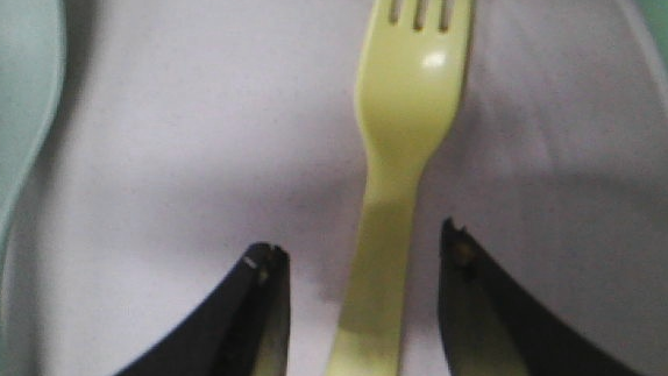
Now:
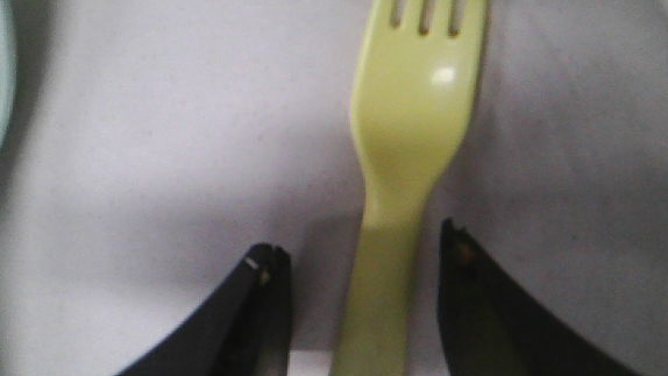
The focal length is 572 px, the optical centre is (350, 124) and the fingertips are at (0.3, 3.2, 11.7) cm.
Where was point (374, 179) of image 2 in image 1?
[375, 157]
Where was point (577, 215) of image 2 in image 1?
[553, 191]
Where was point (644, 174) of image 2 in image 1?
[611, 156]
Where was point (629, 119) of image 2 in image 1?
[596, 105]
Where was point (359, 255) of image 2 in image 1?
[360, 227]
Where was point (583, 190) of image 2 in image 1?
[558, 169]
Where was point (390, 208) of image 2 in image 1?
[389, 184]
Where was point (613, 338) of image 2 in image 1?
[584, 296]
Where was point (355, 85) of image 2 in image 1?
[358, 74]
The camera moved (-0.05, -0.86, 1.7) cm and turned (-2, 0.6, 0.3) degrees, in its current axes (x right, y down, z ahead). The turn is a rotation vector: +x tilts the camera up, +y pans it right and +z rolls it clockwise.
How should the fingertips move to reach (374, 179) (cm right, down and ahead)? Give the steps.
Match in image 1: (375, 157)
Lens distortion: small
Corrected for the turn = (375, 157) rotated by (2, -0.6, -0.3) degrees = (369, 137)
Disparity in y = 137 - 179 = -42 px
Pixels from centre = 137 - 124 = 13 px
Depth = (focal length * move down - pixels from centre * move ahead) / disparity = (572 * (-0.86) - 13 * 1.7) / (-42) = (-491.92 - 22.1) / (-42) = -514.02 / (-42) = 12.2 cm
Right of the camera = (x - centre x) * depth / focal length = (374 - 350) * 12.2 / 572 = 0.5 cm
Down from the camera = (y - centre y) * depth / focal length = (179 - 124) * 12.2 / 572 = 1.2 cm
From the fingertips = (right, down, depth) - fingertips = (0.5, 1.2, 12.2) - (0.3, 3.2, 11.7) = (0.2, -2.0, 0.5) cm
Between the fingers? maybe
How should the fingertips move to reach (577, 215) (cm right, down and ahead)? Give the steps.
Match in image 1: (553, 191)
Lens distortion: small
Corrected for the turn = (553, 191) rotated by (2, -0.6, -0.3) degrees = (546, 170)
Disparity in y = 170 - 215 = -45 px
Pixels from centre = 170 - 124 = 46 px
Depth = (focal length * move down - pixels from centre * move ahead) / disparity = (572 * (-0.86) - 46 * 1.7) / (-45) = (-491.92 - 78.2) / (-45) = -570.12 / (-45) = 12.7 cm
Right of the camera = (x - centre x) * depth / focal length = (577 - 350) * 12.7 / 572 = 5.0 cm
Down from the camera = (y - centre y) * depth / focal length = (215 - 124) * 12.7 / 572 = 2.0 cm
From the fingertips = (right, down, depth) - fingertips = (5.0, 2.0, 12.7) - (0.3, 3.2, 11.7) = (4.7, -1.2, 1.0) cm
Between the fingers? maybe
